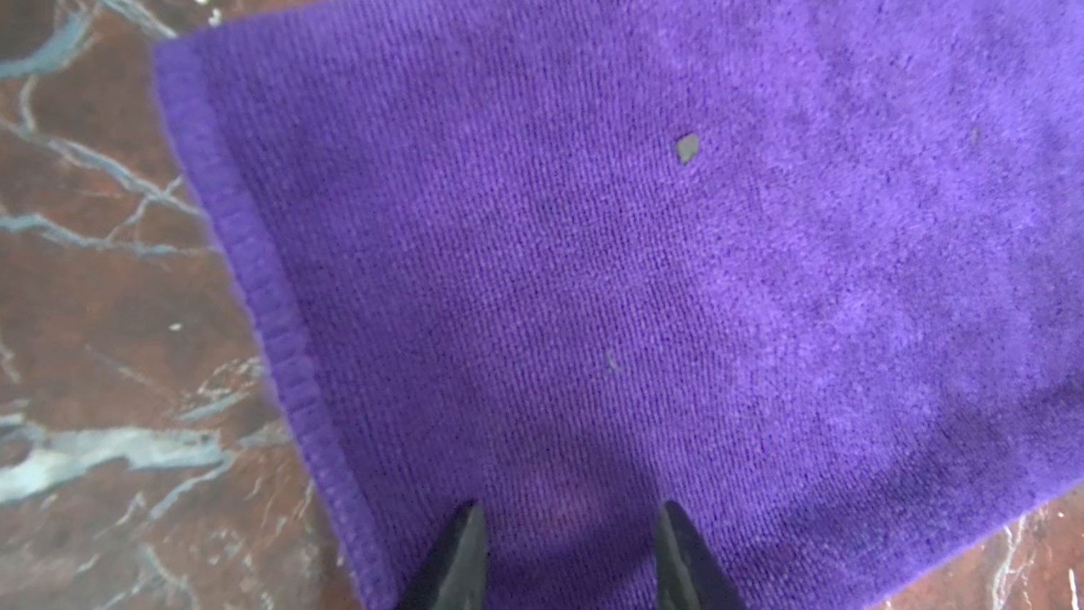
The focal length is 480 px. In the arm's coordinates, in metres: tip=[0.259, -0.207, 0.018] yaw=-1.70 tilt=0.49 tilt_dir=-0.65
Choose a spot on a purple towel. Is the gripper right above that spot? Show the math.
Purple towel: at (847, 330)
Where the gripper would land: (562, 526)
Gap right in the picture ~ 0.067 m
Gap up in the picture ~ 0.035 m
Picture right, in the arm's axes = (cos(yaw), sin(yaw)) = (cos(-1.70), sin(-1.70)) = (-0.129, -0.992)
Picture up, in the arm's axes = (-sin(yaw), cos(yaw)) = (0.992, -0.129)
Move = gap right * picture right + gap up * picture up = 0.067 * (-0.129, -0.992) + 0.035 * (0.992, -0.129) = (0.026, -0.071) m
New position = tip + move = (0.259, -0.207) + (0.026, -0.071) = (0.285, -0.278) m
Length of the move = sqrt(0.026**2 + (-0.071)**2) = 0.076 m
Lined up (within 0.02 m)? 0.076 >= 0.02, so no
